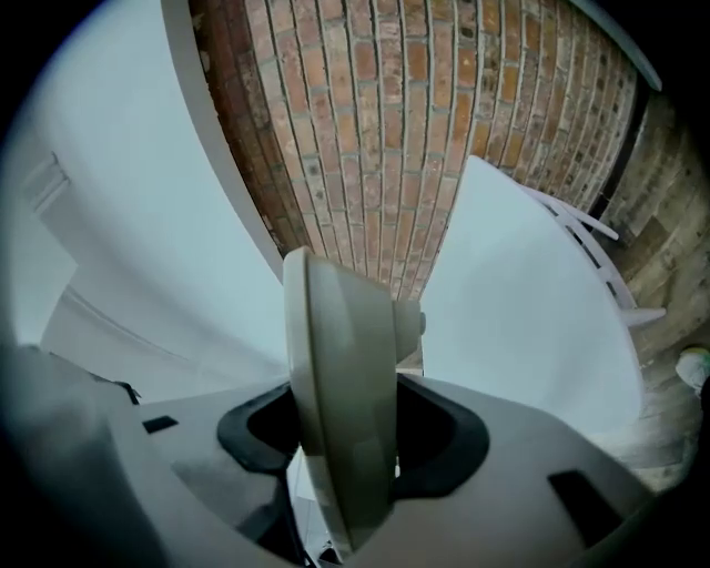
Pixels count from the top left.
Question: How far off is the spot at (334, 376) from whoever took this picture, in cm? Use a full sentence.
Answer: The camera is separated from the spot at (334, 376) by 7.4 centimeters.

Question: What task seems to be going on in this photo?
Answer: A gripper is holding a cream-coloured object, apparently to move it.

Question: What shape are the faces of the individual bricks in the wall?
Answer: Rectangular

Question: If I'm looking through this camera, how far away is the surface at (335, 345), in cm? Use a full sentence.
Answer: The camera is separated from the surface at (335, 345) by 7.7 centimeters.

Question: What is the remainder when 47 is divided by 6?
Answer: The remainder is 5, because 6 times 7 is 42.

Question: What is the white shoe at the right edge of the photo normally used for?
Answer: Protecting a foot while walking

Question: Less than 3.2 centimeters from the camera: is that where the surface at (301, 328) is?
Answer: No.

